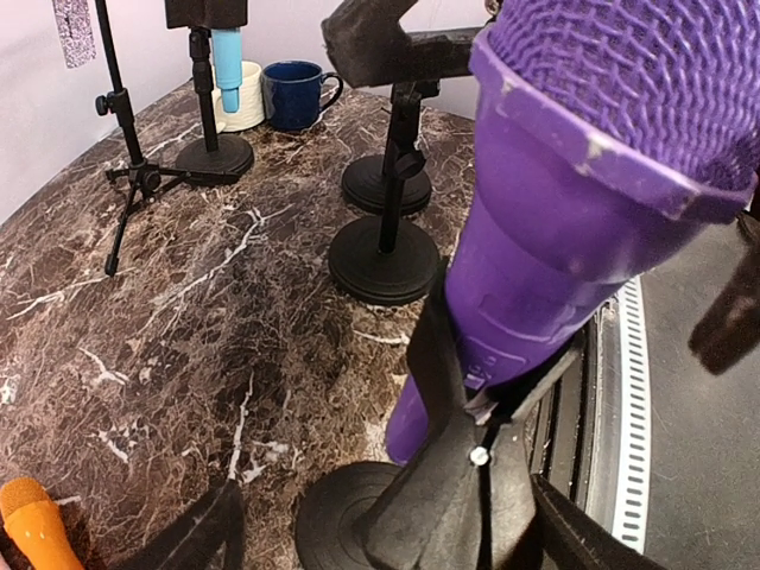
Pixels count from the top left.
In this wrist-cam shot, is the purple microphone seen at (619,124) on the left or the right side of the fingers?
right
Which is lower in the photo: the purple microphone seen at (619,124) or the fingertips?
the fingertips
